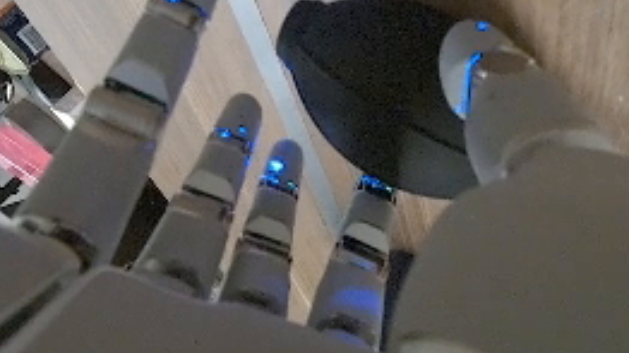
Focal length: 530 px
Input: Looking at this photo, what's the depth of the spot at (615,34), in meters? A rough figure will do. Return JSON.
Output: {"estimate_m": 0.14}
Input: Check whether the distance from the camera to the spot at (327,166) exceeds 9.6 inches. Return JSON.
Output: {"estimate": true}
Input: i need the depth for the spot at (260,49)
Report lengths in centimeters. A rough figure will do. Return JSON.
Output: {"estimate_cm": 26}
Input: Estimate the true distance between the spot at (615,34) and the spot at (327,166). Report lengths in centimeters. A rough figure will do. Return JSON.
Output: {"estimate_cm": 19}
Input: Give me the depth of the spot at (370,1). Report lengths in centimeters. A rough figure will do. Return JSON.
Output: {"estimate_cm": 15}
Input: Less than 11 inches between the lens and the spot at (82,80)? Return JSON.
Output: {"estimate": false}
